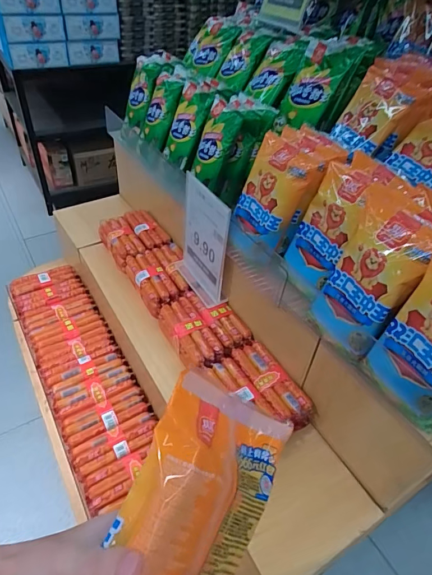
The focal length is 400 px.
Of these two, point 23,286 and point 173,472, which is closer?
point 173,472

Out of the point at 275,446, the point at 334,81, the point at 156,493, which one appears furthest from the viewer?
the point at 334,81

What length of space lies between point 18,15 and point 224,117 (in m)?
2.272

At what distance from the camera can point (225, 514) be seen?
10.01 inches

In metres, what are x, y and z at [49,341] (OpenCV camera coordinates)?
(-0.399, 0.129, 0.949)

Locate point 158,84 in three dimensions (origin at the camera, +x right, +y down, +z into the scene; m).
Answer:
(-0.137, -0.486, 0.945)

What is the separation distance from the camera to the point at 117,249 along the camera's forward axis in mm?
949

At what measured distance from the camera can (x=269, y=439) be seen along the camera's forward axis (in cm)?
30.5

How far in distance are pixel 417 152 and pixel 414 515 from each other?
148.7 cm

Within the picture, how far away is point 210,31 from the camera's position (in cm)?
101.6

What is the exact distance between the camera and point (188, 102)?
858mm

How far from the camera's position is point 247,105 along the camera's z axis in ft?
2.548

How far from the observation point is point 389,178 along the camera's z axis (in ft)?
1.829

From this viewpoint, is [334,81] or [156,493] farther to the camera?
[334,81]

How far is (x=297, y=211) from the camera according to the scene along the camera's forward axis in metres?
0.647

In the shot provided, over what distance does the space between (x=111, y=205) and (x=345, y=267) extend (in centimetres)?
87.0

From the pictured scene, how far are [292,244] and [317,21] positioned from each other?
1.982ft

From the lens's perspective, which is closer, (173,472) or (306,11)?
(173,472)

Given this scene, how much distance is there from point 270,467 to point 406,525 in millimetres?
1573

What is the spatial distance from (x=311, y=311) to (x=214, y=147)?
14.85 inches

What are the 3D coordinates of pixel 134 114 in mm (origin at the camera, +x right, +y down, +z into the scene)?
(-209, -448, 1021)

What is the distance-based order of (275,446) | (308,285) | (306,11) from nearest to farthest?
(275,446)
(308,285)
(306,11)

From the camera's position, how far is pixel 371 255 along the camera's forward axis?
49.6 centimetres
